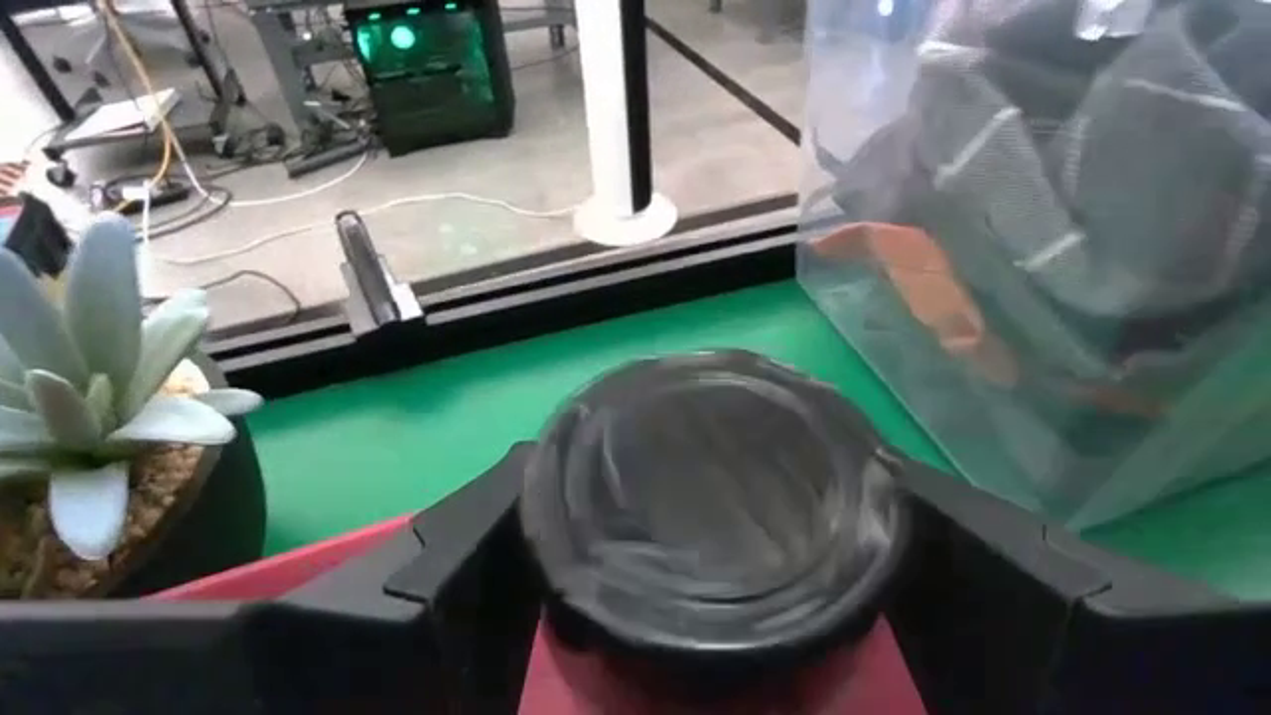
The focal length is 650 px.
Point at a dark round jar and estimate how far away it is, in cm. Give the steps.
Position in the image: (707, 495)
Endpoints: (525, 533), (908, 533)
Size in pixels = 908 - 525 = 383 px
True size ≈ 4.4 cm
Depth = focal length * true size / size in pixels = 650 * 4.4 / 383 = 7.5 cm
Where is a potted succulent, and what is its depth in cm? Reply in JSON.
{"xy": [90, 398], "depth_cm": 11.5}
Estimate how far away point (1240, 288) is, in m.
0.114
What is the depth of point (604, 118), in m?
1.638
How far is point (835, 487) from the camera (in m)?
0.077
